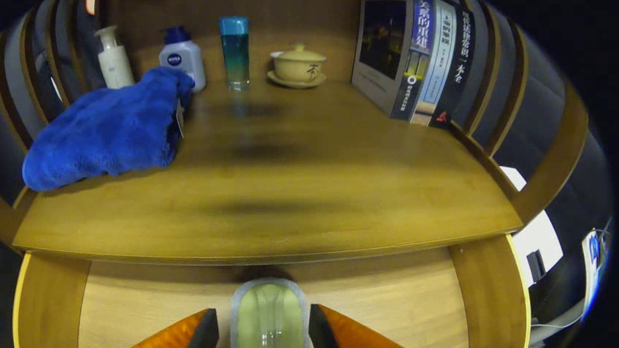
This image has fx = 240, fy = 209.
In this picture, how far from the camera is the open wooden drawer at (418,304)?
about 226 mm
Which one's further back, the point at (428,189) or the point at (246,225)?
the point at (428,189)
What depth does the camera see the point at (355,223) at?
about 162 mm
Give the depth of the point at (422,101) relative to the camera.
about 287 mm
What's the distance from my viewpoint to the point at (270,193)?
about 174 mm
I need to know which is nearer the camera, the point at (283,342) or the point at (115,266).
the point at (283,342)
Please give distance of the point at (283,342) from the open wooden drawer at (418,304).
about 173 mm
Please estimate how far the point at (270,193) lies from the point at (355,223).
about 67 mm
